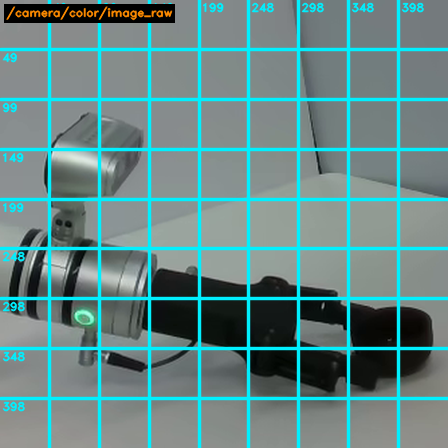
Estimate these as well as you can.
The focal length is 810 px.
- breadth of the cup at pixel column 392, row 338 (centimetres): 5.1
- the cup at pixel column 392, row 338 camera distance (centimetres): 50.8
